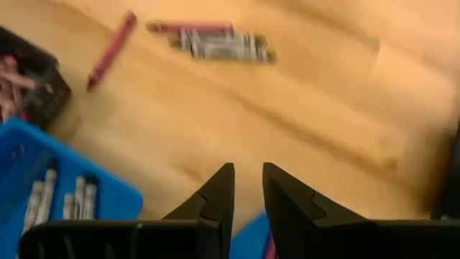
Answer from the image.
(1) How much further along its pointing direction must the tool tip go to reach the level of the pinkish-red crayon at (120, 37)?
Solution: Close to 159 mm.
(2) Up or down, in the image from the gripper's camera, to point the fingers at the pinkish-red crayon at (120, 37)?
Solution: I'd say up.
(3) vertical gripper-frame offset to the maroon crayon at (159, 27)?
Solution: Moving 71 mm up aligns it.
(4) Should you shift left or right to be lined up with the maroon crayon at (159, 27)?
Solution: That's left.
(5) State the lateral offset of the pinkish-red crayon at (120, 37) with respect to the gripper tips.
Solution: 122 mm to the left.
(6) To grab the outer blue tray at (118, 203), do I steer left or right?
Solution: That's left.
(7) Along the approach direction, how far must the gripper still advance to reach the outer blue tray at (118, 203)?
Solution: Approximately 74 mm.
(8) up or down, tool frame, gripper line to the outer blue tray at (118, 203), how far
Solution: Looks like 77 mm down.
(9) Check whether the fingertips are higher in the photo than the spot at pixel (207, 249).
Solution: Yes.
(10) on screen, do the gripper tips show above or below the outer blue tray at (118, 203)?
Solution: In the photo, the gripper tips are above the outer blue tray at (118, 203).
